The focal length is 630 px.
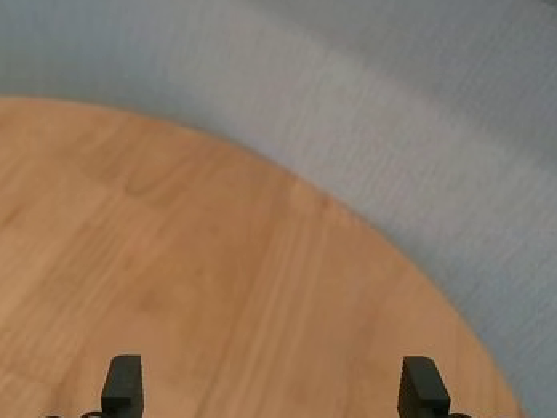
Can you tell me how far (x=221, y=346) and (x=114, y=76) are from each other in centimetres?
31.5

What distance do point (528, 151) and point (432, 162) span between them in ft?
0.221

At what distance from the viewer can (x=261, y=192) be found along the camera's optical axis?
512 millimetres

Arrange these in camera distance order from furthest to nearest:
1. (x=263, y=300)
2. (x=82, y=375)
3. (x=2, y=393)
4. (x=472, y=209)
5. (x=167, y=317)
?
(x=472, y=209)
(x=263, y=300)
(x=167, y=317)
(x=82, y=375)
(x=2, y=393)

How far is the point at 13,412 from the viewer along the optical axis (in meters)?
0.315

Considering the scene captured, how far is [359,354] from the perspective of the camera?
0.419 meters

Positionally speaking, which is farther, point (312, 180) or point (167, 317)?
point (312, 180)

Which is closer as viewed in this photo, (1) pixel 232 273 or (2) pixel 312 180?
(1) pixel 232 273

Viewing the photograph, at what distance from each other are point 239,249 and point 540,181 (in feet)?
0.706

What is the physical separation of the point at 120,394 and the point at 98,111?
0.414 m

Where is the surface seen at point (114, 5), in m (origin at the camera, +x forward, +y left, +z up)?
(0.549, 0.146, 0.180)

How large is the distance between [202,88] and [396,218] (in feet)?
0.653

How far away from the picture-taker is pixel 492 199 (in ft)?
1.554

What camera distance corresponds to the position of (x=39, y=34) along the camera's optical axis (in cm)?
60.6

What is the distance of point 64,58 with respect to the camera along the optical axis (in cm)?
60.7

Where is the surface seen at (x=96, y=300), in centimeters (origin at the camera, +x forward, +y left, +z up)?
(38.3, 11.2, -5.6)

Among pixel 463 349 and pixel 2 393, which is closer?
pixel 2 393

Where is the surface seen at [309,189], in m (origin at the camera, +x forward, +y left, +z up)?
(0.536, -0.025, 0.016)

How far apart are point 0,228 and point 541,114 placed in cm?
36.4

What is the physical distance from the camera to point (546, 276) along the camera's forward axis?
48.2 cm

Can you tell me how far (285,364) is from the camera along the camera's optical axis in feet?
1.290

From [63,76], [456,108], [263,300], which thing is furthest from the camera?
[63,76]

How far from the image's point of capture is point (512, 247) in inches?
19.05
